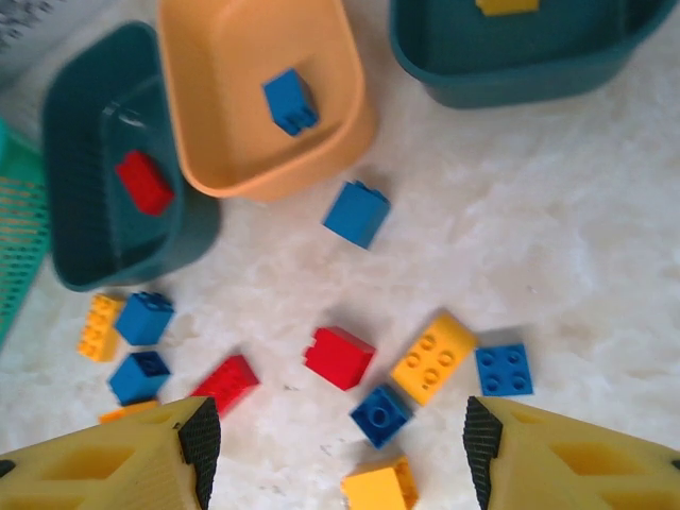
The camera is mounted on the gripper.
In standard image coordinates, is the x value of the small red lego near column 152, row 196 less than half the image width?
Yes.
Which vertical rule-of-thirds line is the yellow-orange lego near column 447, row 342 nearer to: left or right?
Right.
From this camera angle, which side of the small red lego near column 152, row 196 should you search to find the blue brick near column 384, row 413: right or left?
Right.
